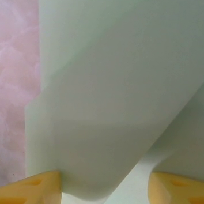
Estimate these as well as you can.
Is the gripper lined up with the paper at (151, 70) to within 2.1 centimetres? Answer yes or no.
No

